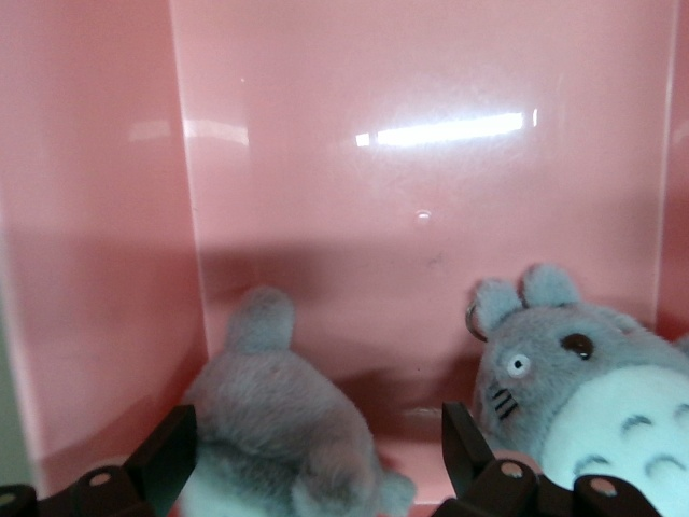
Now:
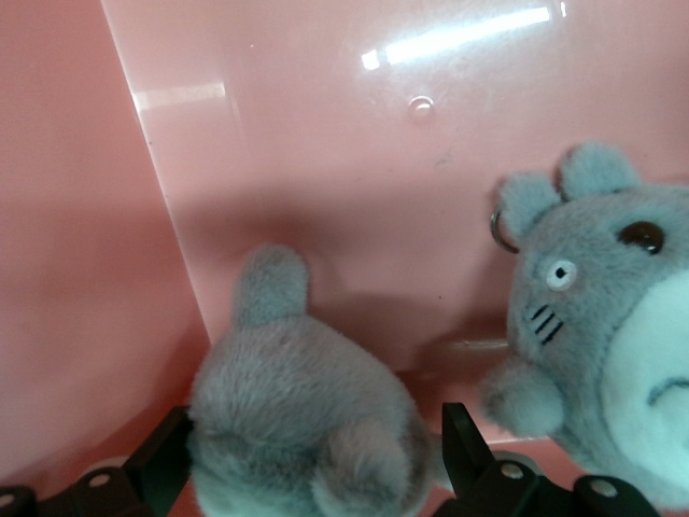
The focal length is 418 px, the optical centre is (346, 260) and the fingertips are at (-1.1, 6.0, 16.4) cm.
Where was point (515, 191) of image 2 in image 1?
[488, 293]
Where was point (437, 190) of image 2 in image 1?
[427, 282]
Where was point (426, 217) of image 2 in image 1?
[416, 302]
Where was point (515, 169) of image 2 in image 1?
[489, 275]
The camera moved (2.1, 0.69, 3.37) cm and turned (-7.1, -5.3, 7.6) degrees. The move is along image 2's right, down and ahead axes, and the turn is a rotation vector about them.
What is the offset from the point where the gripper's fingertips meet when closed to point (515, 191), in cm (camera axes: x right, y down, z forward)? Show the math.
Same point in image 1: (488, 293)
Lens distortion: small
Without the rotation = (488, 293) rotated by (7.1, 5.3, -7.6) degrees = (533, 219)
Shift in y = 219 − 191 = 28 px
Pixels from centre = 219 − 260 = -41 px
Depth = (focal length × move down − pixels from centre × move ahead) ÷ shift = (418 × 0.69 − (-41) × 3.37) ÷ 28 = (288.42 − (-138.17)) ÷ 28 = 426.59 ÷ 28 = 15.2 cm
Right of the camera = (x − centre x) × depth ÷ focal length = (515 − 346) × 15.2 ÷ 418 = 6.1 cm
Down from the camera = (y − centre y) × depth ÷ focal length = (191 − 260) × 15.2 ÷ 418 = -2.5 cm
From the fingertips = (right, down, depth) − fingertips = (6.1, -2.5, 15.2) − (-1.1, 6.0, 16.4) = (7.2, -8.5, -1.2) cm
Between the fingers? no
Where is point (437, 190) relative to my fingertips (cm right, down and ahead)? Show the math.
Same point in image 1: (427, 282)
Lens distortion: small
Without the rotation = (427, 282) rotated by (7.1, 5.3, -7.6) degrees = (467, 216)
Shift in x = 467 − 437 = 30 px
Pixels from centre = 467 − 346 = 121 px
Depth = (focal length × move right − pixels from centre × move ahead) ÷ shift = (418 × 2.1 − 121 × 3.37) ÷ 30 = (877.8 − 407.77) ÷ 30 = 470.03 ÷ 30 = 15.7 cm
Right of the camera = (x − centre x) × depth ÷ focal length = (437 − 346) × 15.7 ÷ 418 = 3.4 cm
Down from the camera = (y − centre y) × depth ÷ focal length = (190 − 260) × 15.7 ÷ 418 = -2.6 cm
From the fingertips = (right, down, depth) − fingertips = (3.4, -2.6, 15.7) − (-1.1, 6.0, 16.4) = (4.5, -8.6, -0.7) cm
Between the fingers? no
